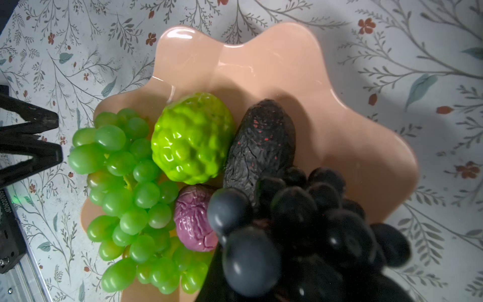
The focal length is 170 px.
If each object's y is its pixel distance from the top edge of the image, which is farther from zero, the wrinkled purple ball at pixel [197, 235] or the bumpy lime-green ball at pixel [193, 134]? the wrinkled purple ball
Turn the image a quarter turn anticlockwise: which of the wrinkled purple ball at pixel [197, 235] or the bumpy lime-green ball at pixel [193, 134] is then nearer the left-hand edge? the bumpy lime-green ball
